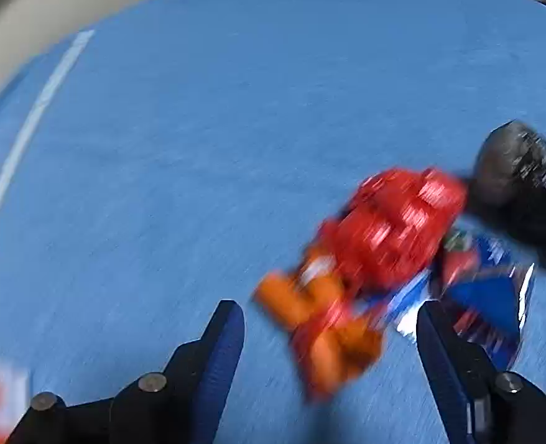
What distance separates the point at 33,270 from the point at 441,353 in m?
0.26

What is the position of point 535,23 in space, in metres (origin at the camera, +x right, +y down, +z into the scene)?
(0.324, -0.255, 0.351)

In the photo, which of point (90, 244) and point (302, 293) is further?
point (90, 244)

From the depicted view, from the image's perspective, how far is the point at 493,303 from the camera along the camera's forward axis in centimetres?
15.0

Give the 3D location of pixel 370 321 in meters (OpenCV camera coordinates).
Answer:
(0.045, 0.047, 0.172)

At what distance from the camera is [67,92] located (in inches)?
13.87

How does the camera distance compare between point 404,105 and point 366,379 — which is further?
point 404,105

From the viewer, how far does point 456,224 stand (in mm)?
216

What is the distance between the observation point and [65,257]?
9.43 inches

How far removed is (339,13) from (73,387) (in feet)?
1.37

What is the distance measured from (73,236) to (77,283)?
0.04 meters

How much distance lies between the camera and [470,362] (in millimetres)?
79

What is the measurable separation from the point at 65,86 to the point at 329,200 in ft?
1.07

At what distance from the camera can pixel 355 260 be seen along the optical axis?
176mm

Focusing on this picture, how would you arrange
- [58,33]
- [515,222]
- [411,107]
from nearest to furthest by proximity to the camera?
[515,222] → [411,107] → [58,33]

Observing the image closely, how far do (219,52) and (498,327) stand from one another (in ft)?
1.09

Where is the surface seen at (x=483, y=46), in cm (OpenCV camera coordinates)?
(21.2, -18.2, 32.0)

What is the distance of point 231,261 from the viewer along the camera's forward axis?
0.22m

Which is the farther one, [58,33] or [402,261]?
[58,33]

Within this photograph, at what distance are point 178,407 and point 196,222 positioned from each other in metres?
0.17

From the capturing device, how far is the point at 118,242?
0.787 ft

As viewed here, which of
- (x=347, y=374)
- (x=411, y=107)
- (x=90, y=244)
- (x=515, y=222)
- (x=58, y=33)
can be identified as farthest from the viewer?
(x=58, y=33)

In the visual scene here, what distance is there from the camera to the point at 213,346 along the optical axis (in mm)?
97
